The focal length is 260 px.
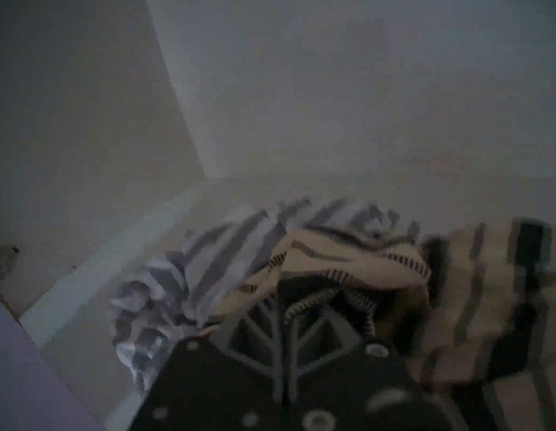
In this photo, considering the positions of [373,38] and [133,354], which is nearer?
[133,354]

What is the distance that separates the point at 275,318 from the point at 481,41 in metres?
0.466

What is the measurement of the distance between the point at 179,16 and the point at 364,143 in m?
0.468

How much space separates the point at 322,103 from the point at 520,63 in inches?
12.77

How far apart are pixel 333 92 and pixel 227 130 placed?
0.266 m

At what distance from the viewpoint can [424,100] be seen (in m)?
0.390

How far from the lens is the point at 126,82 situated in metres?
0.506

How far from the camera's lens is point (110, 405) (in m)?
0.198

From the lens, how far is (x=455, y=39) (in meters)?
0.323

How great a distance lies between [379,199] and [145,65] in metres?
0.562

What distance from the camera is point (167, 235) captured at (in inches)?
18.38

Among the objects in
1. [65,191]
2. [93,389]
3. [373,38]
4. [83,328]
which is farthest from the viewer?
[65,191]

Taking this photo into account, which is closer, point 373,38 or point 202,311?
point 202,311

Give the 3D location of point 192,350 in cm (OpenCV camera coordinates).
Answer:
(-2.5, 4.0, 7.3)

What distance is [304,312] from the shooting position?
0.098 metres

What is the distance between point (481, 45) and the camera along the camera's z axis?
0.309 m

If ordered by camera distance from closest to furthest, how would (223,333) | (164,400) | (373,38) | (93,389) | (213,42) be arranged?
(164,400), (223,333), (93,389), (373,38), (213,42)

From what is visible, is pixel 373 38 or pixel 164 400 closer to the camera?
pixel 164 400

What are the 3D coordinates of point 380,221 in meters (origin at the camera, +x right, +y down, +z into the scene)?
(0.109, 0.006, 0.270)

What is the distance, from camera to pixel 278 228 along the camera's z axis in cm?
25.4

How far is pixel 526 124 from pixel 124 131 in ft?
2.382

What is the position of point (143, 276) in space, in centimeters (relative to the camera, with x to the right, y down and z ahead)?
(-11.9, 5.3, 22.2)

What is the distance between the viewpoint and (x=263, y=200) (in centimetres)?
50.7
